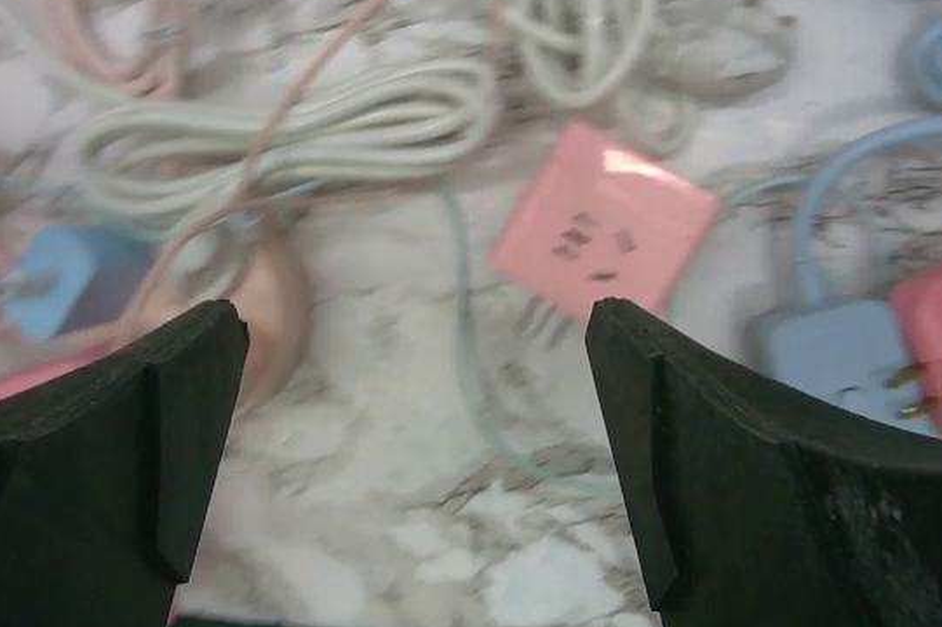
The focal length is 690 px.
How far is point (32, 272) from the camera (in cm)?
25.2
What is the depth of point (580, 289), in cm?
23.1
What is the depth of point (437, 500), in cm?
30.3
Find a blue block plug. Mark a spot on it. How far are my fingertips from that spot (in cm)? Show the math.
Where the fingertips would meet: pixel (415, 318), depth ≈ 14.9 cm
Blue block plug: pixel (80, 269), depth ≈ 25.2 cm
Ahead = object depth - fingertip depth = 25.2 - 14.9 = 10.3 cm
Right of the fingertips ≈ -12.8 cm
Down from the fingertips ≈ -0.4 cm
Distance = sqrt(ahead^2 + right^2 + down^2) = sqrt(10.3^2 + (-12.8)^2 + (-0.4)^2) = 16.4 cm
